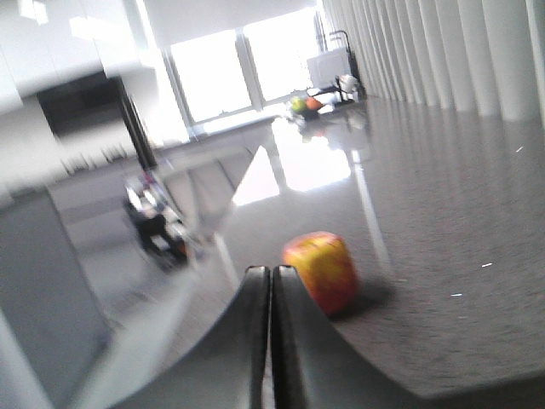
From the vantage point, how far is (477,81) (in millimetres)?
1105

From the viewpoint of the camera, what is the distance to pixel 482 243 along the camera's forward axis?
0.436 meters

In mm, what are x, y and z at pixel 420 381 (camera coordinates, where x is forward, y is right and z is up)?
(279, 99, -126)

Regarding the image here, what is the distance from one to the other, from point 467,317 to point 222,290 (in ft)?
0.931

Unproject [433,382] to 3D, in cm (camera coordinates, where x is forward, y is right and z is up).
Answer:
(27.5, 10.5, -12.5)

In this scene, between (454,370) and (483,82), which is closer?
(454,370)

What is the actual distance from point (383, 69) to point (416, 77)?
574mm

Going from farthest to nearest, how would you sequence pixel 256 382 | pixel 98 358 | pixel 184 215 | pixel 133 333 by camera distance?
pixel 133 333, pixel 98 358, pixel 184 215, pixel 256 382

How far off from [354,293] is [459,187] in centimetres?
32.9

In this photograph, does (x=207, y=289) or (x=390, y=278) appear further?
(x=207, y=289)

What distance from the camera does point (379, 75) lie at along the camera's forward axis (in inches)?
92.52

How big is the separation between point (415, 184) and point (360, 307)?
1.194ft

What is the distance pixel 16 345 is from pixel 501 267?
1.937 m

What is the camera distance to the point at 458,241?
455mm

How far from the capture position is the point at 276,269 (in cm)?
12.4

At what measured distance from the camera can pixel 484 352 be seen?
0.287 meters

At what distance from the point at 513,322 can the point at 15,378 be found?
6.643 feet

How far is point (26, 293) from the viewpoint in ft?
6.184

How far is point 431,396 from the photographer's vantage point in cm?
26.5

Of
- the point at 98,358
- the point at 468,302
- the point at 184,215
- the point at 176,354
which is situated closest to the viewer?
the point at 468,302

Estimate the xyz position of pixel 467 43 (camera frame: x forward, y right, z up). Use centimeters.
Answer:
(107.9, 49.9, 37.4)

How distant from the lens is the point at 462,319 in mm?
328

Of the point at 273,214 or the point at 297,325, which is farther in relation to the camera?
the point at 273,214
